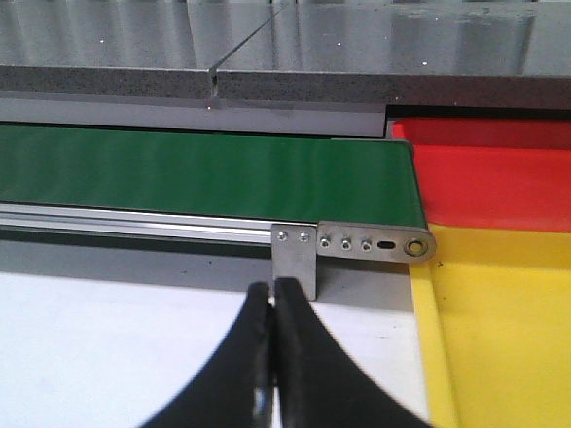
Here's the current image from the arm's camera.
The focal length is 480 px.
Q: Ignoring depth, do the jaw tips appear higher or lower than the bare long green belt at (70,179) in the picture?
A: lower
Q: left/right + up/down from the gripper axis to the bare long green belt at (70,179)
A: 0.174 metres to the left / 0.066 metres down
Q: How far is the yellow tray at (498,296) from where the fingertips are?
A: 0.305 metres
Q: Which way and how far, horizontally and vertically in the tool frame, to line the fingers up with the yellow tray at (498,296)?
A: 0.168 metres to the right / 0.134 metres down
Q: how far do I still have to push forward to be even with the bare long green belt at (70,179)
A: 0.286 metres
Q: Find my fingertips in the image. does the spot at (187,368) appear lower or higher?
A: lower
